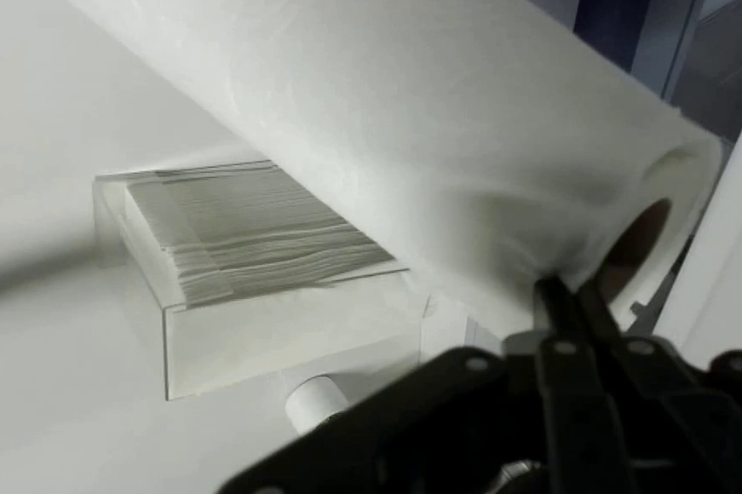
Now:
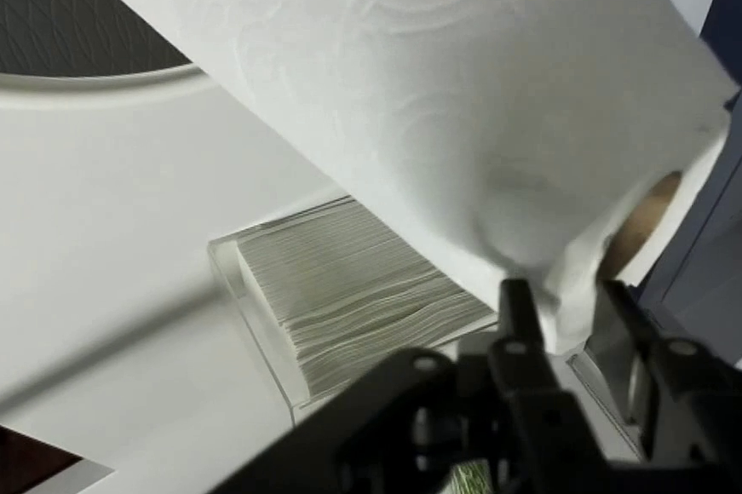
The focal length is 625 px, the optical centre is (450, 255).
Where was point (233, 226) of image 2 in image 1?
[123, 167]
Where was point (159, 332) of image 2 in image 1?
[22, 288]
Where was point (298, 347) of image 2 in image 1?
[180, 268]
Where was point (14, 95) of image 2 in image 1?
out of view
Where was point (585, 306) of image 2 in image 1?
moved
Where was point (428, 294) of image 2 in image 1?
[325, 243]
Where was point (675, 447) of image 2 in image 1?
on the gripper
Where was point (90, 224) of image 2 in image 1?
out of view
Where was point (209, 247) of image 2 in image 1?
[94, 182]
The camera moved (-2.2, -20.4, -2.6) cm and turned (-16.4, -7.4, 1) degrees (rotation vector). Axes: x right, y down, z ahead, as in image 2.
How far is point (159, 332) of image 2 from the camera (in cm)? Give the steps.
Match in image 1: (22, 288)
Lens distortion: small
With the camera's turn undone = (22, 288) rotated by (16.4, 7.4, -1) degrees = (123, 117)
Parallax in y = 117 − 332 = -215 px
Pixels from centre = 117 − 255 = -138 px
Depth = (focal length × move down − pixels from centre × move ahead) ÷ parallax = (625 × (-20.4) − (-138) × (-2.6)) ÷ (-215) = (-12750 − 358.8) ÷ (-215) = -13108.8 ÷ (-215) = 61.0 cm
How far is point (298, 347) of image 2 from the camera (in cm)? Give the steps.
Match in image 1: (180, 268)
Lens distortion: small
With the camera's turn undone = (180, 268) rotated by (16.4, 7.4, -1) degrees = (263, 93)
Parallax in y = 93 − 347 = -254 px
Pixels from centre = 93 − 255 = -162 px
Depth = (focal length × move down − pixels from centre × move ahead) ÷ parallax = (625 × (-20.4) − (-162) × (-2.6)) ÷ (-254) = (-12750 − 421.2) ÷ (-254) = -13171.2 ÷ (-254) = 51.9 cm
